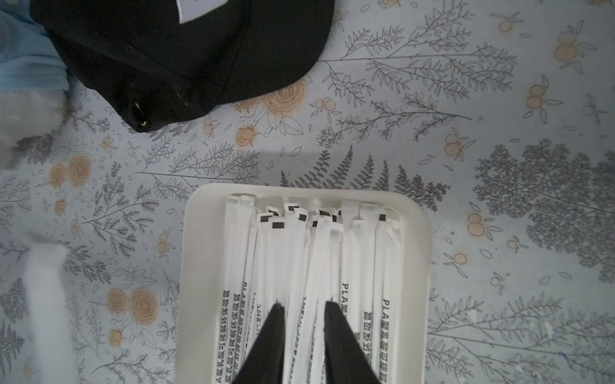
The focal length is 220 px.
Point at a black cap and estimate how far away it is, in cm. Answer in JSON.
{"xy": [165, 68], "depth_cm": 16.7}
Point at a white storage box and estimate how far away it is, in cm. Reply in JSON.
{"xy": [203, 223], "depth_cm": 19.2}
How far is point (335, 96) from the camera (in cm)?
19.2
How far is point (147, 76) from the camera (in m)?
0.210
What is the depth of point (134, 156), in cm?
24.8
